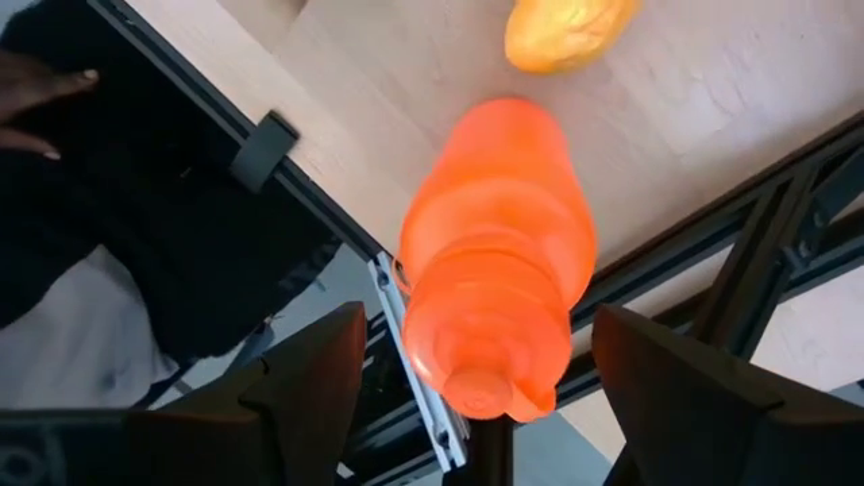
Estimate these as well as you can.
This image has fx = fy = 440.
For the black frame rail @ (326, 207) to get to the orange bottle @ (493, 270), it must be dragged across the image to the right.
toward the black frame rail @ (326, 207), the camera-relative depth direction for the orange bottle @ (493, 270): farther
